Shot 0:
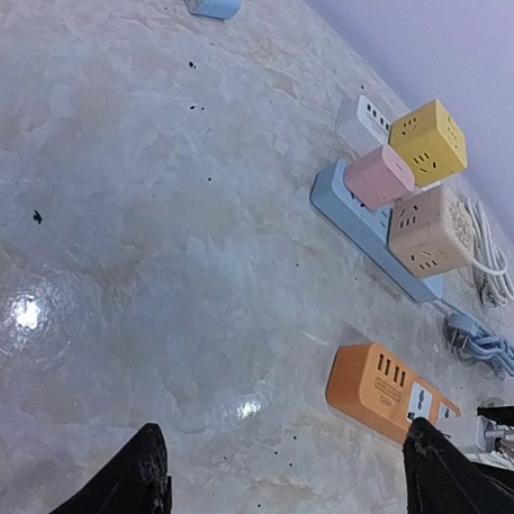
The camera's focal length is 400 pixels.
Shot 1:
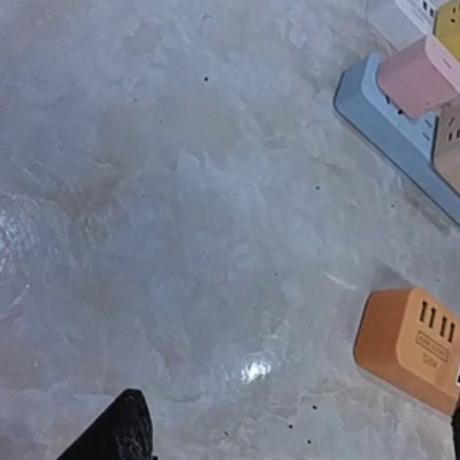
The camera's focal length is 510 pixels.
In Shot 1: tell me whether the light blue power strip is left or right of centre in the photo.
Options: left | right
right
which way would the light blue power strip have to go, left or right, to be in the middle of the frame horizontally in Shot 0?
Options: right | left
left
